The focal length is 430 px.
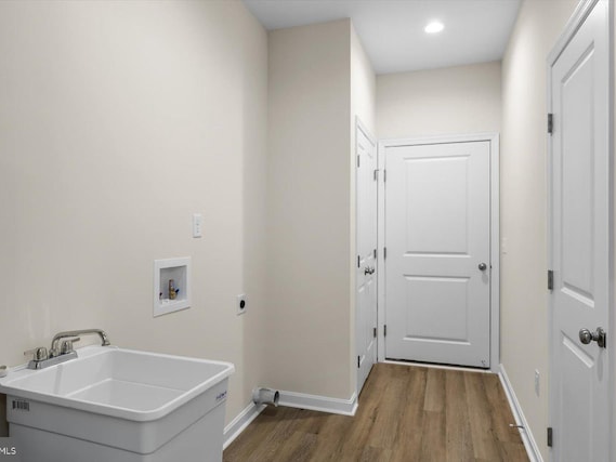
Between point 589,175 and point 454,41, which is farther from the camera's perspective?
point 454,41

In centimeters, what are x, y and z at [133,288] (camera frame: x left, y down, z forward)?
(75, 25, 182)

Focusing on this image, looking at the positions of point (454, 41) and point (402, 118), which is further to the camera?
point (402, 118)

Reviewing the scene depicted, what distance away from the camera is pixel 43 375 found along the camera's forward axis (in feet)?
4.21

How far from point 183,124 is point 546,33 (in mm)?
1840

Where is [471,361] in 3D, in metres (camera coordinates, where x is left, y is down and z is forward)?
(-1.47, 1.18, 3.96)

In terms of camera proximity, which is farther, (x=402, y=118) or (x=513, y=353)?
(x=402, y=118)

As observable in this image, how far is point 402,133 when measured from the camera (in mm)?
4106

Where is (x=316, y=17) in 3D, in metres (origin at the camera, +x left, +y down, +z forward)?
(-0.06, -1.48, 3.00)

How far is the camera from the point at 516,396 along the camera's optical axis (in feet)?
9.80

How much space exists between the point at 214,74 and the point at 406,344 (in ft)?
9.76

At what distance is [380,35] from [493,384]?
292cm

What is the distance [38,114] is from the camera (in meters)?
1.38

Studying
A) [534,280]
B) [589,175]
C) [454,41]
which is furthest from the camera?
[454,41]

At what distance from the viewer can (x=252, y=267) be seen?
2.91 meters

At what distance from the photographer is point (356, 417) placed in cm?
293

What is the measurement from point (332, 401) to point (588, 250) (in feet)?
6.51

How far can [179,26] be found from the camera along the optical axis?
6.94 feet

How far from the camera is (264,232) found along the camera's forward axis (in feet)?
10.3

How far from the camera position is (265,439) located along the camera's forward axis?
2594 mm

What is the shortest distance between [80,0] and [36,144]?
0.59 m

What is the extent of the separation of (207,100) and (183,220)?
28.0 inches

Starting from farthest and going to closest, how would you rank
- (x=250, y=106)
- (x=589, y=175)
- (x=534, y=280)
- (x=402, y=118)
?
(x=402, y=118)
(x=250, y=106)
(x=534, y=280)
(x=589, y=175)
